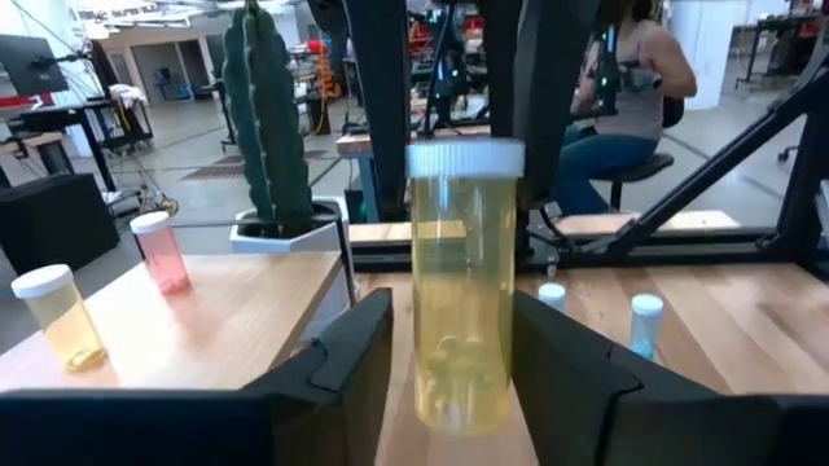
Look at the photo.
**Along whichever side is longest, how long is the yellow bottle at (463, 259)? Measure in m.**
About 0.065 m.

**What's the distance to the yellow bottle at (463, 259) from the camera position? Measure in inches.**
About 3.6 in.

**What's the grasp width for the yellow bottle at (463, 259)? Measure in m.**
About 0.023 m.

